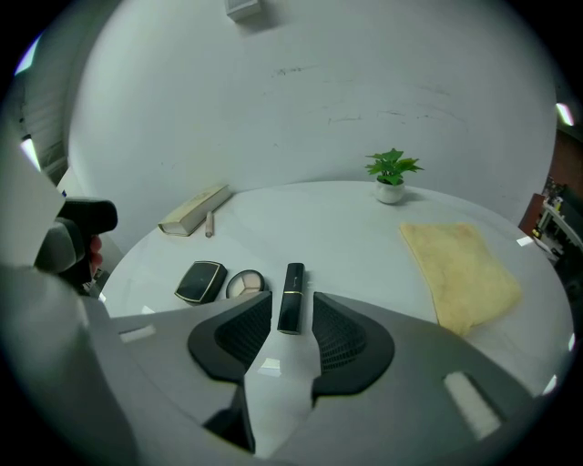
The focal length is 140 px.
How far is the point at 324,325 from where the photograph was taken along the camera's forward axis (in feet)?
0.299

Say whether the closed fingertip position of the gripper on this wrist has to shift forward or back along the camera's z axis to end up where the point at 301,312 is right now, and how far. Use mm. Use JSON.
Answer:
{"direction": "forward", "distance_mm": 21}

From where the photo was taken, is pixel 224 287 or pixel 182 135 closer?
pixel 224 287

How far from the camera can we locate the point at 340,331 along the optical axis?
0.073 metres

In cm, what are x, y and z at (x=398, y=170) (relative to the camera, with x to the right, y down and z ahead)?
(18.7, -10.2, 19.7)

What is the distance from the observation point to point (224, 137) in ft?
1.183

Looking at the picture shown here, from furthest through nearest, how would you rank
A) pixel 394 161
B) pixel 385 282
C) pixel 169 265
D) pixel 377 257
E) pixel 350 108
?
1. pixel 350 108
2. pixel 169 265
3. pixel 394 161
4. pixel 377 257
5. pixel 385 282

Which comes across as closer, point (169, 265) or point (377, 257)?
point (377, 257)

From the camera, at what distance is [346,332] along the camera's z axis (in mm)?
68

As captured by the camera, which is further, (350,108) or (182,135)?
(182,135)

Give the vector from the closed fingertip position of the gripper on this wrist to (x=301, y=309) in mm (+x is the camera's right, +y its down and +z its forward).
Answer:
(17, 29, 21)

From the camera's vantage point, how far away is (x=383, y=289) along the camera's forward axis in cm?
12.8

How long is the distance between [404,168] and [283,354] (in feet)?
1.036

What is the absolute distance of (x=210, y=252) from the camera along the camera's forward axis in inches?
9.40

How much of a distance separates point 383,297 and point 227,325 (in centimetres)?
14.5

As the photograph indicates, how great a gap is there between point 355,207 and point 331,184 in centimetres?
14.0

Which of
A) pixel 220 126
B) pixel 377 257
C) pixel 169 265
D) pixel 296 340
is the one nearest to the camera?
pixel 296 340

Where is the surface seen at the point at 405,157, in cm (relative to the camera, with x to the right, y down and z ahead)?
(34.3, -21.6, 31.8)

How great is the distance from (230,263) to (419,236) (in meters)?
0.295

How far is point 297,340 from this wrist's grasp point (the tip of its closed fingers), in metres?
0.054

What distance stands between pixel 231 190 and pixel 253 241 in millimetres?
322

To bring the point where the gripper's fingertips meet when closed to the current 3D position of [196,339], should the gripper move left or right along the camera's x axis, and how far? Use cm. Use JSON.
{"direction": "left", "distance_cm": 3.6}

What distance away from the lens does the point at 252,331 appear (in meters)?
0.083

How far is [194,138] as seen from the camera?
0.363 metres

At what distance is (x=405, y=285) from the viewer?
0.401ft

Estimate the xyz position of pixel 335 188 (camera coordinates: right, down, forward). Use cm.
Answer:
(11.3, -10.3, 34.0)

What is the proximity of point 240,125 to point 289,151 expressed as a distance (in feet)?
0.543
